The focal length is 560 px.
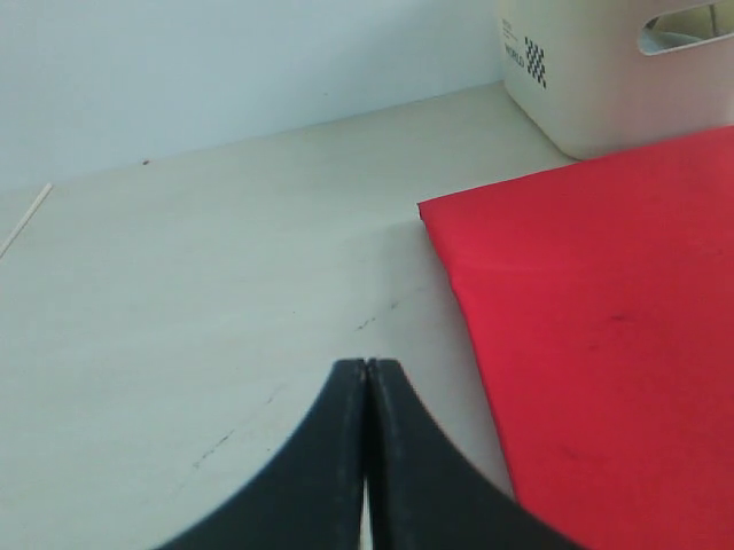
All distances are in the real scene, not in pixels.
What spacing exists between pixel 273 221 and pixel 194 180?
0.152m

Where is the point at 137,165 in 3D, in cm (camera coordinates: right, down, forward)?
(-27.1, -10.0, 67.7)

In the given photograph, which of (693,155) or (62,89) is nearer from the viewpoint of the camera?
(693,155)

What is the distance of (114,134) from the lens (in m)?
0.653

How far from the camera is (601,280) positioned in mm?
341

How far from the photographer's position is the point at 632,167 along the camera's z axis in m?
0.416

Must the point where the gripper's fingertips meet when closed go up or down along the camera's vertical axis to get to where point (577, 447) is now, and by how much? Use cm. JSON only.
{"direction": "down", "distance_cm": 5.8}

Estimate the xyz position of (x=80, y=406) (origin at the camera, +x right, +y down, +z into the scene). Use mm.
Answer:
(-185, 102, 371)

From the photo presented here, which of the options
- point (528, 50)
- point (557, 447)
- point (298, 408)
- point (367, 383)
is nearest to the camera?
point (367, 383)

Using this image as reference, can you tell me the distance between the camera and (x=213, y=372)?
1.211ft

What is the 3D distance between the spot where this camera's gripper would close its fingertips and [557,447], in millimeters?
174

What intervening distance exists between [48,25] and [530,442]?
59.5 cm

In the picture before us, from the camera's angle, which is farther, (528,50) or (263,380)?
(528,50)

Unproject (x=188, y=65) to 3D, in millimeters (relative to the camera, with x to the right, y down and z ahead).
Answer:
(-189, -197, 609)

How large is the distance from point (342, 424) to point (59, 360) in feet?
1.301

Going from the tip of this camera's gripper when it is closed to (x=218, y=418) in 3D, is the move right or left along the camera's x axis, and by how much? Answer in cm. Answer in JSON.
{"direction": "left", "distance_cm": 8.9}

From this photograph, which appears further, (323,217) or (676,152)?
(323,217)

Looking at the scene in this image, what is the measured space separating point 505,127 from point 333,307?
276 millimetres

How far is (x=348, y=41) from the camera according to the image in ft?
1.985

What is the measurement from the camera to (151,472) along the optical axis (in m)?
0.318

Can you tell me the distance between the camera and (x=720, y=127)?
43.8cm

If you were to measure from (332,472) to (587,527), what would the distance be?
201 mm

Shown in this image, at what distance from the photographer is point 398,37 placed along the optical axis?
0.606 metres

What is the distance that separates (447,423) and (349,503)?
0.802 ft

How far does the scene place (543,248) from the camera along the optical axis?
373mm

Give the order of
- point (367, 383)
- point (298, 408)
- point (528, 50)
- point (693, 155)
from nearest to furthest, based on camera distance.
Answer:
point (367, 383) < point (298, 408) < point (693, 155) < point (528, 50)

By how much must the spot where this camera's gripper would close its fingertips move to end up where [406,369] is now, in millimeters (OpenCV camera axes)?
(23, 39, 215)
